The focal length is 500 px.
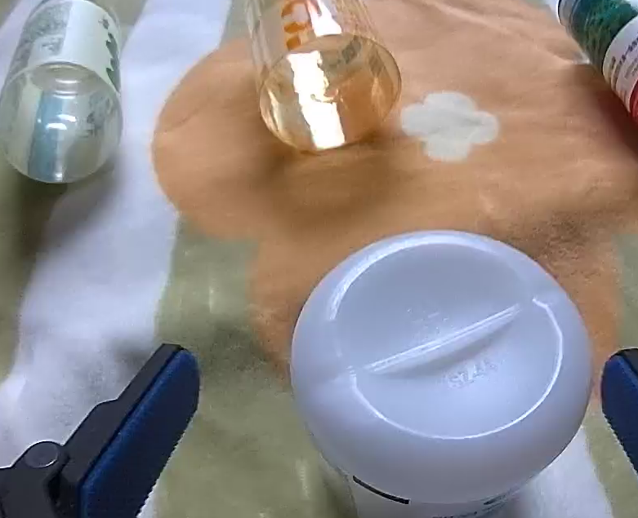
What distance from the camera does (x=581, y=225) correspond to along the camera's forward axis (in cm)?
17.6

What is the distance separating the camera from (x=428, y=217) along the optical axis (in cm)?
18.9

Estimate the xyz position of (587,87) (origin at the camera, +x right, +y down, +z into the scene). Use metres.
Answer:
(0.135, -0.087, 0.219)

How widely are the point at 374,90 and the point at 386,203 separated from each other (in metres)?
0.050

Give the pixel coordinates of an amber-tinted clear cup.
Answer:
(321, 71)

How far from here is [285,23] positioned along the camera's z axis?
191mm

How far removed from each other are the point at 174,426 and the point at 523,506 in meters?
0.102

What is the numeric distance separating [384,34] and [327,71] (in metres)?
0.091

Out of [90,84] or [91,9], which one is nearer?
[90,84]

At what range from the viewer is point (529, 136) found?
20.7 cm

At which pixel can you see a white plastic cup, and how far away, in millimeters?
(441, 378), 88 millimeters

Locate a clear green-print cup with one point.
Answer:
(64, 99)

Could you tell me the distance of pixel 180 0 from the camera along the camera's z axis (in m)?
0.308

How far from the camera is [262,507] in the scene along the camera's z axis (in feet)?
0.456

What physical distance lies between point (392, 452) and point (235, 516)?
8.1 cm

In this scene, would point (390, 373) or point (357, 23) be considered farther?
point (357, 23)

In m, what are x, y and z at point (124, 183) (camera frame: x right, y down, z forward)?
(-0.089, -0.032, 0.214)

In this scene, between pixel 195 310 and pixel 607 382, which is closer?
pixel 607 382

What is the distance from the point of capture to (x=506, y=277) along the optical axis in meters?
0.098

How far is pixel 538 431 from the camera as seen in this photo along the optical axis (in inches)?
3.17
